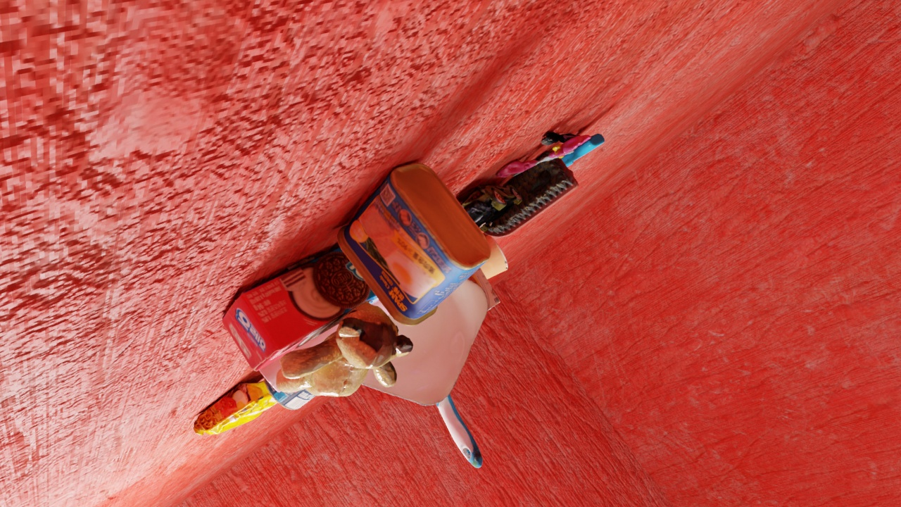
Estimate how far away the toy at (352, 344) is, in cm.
55.1
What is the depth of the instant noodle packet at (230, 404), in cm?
93.2
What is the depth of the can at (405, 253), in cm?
50.9
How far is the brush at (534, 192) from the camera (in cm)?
89.0
